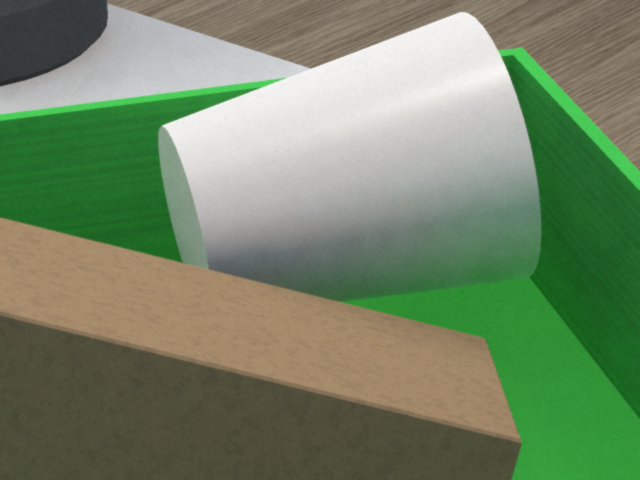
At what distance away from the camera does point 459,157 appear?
2.224ft

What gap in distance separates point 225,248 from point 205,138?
1.29 inches

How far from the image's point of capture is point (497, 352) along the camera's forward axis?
0.75 m

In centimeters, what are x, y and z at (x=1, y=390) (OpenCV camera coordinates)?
(-7.6, 3.6, 57.0)

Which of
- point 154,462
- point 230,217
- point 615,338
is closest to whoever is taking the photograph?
point 154,462

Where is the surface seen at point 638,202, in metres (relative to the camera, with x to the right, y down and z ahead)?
(0.092, -0.011, 0.686)

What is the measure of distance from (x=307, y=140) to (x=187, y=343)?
114 millimetres

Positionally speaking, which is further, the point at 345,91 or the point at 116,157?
the point at 116,157

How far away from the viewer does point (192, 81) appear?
3.130 feet

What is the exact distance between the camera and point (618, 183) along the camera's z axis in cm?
70.0

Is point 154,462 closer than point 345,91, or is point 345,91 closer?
point 154,462

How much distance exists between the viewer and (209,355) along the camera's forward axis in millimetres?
577

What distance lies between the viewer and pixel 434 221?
2.236 feet

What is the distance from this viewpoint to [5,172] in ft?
2.45

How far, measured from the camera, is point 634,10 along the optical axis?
10.209 feet

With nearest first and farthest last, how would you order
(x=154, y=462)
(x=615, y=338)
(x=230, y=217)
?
(x=154, y=462) < (x=230, y=217) < (x=615, y=338)

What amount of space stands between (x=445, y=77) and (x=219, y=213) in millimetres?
76

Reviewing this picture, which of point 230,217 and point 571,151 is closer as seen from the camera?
point 230,217

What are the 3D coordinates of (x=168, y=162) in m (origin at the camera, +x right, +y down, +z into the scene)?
(-0.045, -0.023, 0.704)

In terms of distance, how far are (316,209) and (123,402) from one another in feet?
0.40

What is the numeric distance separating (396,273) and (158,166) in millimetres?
105

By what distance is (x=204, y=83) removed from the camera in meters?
0.95
